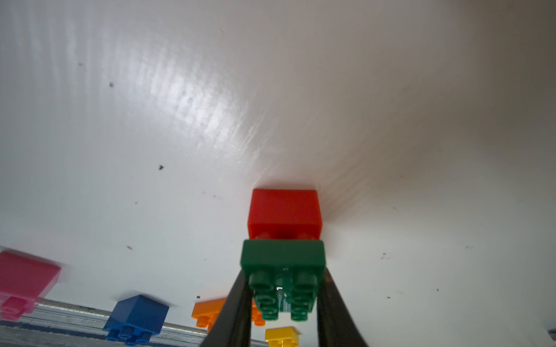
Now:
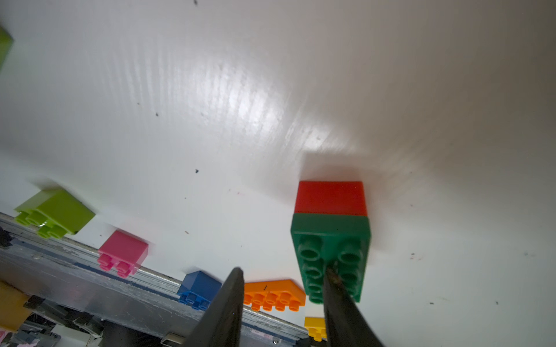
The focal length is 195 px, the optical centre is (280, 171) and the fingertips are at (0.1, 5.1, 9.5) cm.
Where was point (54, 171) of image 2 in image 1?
out of view
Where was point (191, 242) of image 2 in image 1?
[133, 259]
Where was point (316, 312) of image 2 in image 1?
[279, 324]
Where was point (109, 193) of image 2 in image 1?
[7, 200]
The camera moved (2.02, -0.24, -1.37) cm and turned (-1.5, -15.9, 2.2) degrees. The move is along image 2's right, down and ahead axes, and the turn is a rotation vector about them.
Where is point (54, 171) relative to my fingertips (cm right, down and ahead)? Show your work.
In image 1: out of view, so can't triangulate
Estimated depth ≈ 13.5 cm
Right of the camera = (x − centre x) × depth ÷ focal length = (54 − 280) × 13.5 ÷ 195 = -15.6 cm
Down from the camera = (y − centre y) × depth ÷ focal length = (171 − 171) × 13.5 ÷ 195 = 0.0 cm
From the fingertips = (right, down, depth) − fingertips = (-15.6, 0.0, 13.5) − (0.1, 5.1, 9.5) = (-15.7, -5.1, 4.0) cm
Would closing now pinch that exact spot? no
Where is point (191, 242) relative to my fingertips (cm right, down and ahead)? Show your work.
In image 1: (133, 259)
Lens distortion: small
With the camera's turn undone = (133, 259) rotated by (1.5, 15.9, -2.2) degrees = (208, 245)
Disparity in x = 208 − 191 = 17 px
Pixels from centre = 208 − 280 = -72 px
Depth = (focal length × move right − pixels from centre × move ahead) ÷ disparity = (195 × 2.02 − (-72) × (-1.37)) ÷ 17 = (393.9 − 98.64) ÷ 17 = 295.26 ÷ 17 = 17.4 cm
Right of the camera ≈ -8.0 cm
Down from the camera ≈ 6.0 cm
From the fingertips = (right, down, depth) − fingertips = (-8.0, 6.0, 17.4) − (0.1, 5.1, 9.5) = (-8.1, 0.9, 7.9) cm
Would closing now pinch that exact spot? no
